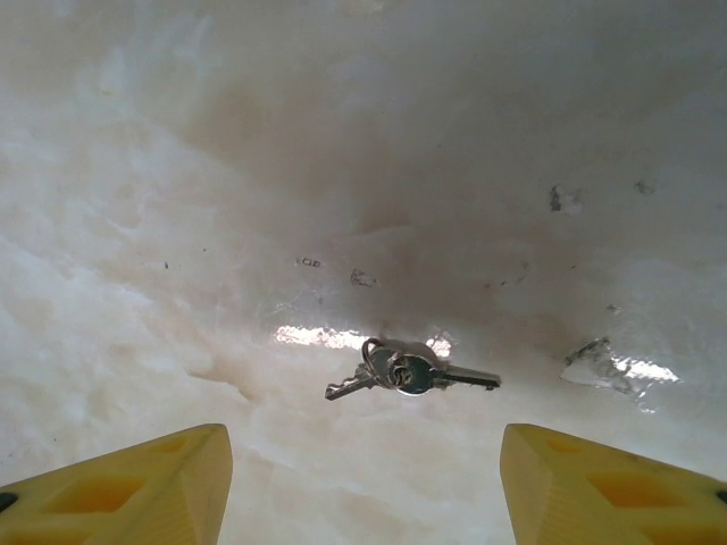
I need to know which is nearer the camera, the point at (228, 179) or the point at (560, 509).
The point at (560, 509).
Need depth of the keys @ (403, 372) from the camera.
About 12.9 centimeters.
How much further away from here is the point at (350, 485) than the point at (422, 190)?
About 3.2 centimeters.
Work out whether the point at (559, 284) or the point at (180, 519) is the more distant one.
The point at (559, 284).
Give the depth of the point at (307, 105) relative to the camera.
About 11.7 centimeters.
Taking depth into account, what's the distance between the keys @ (403, 372) and the point at (560, 509)?
About 6.5 centimeters.
Q: distance between the point at (307, 105) and the point at (422, 190)?
About 3.8 centimeters.
